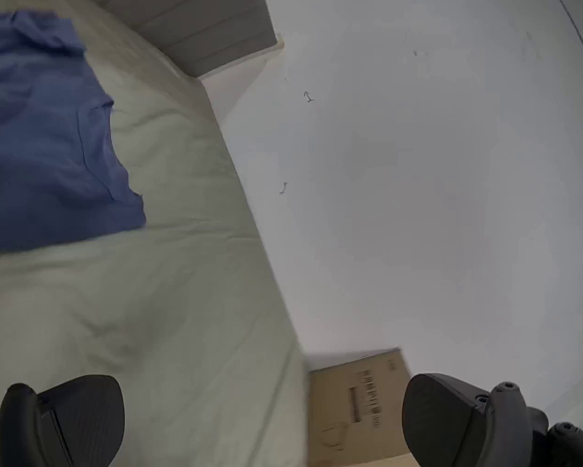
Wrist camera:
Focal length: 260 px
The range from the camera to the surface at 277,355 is 70 cm.
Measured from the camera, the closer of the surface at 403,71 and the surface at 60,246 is the surface at 60,246.
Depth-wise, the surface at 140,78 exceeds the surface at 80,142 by 19 cm.
